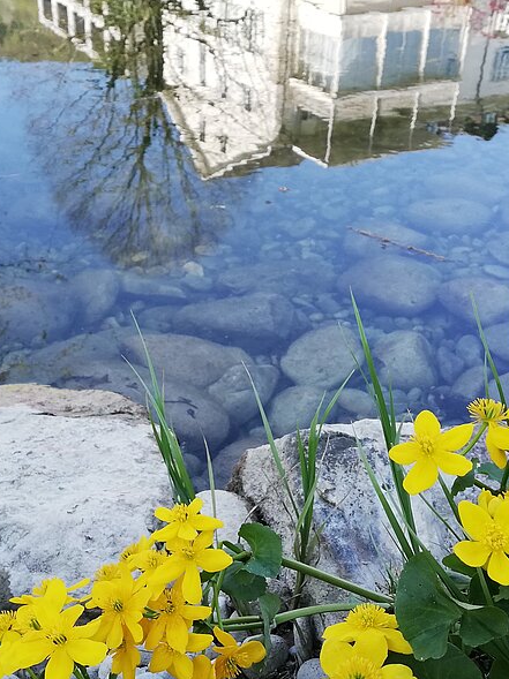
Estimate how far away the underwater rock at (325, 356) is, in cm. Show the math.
Edges: (281, 357), (361, 357)
True size ≈ 11.5 cm
Apparent size = 361 - 281 = 80 px
Focal length ≈ 830 px
Depth = focal length · true size / apparent size = 830 · 11.5 / 80 = 119.3 cm
